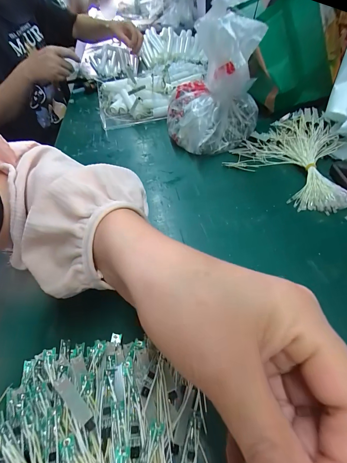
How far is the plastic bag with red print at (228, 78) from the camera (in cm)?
38.2
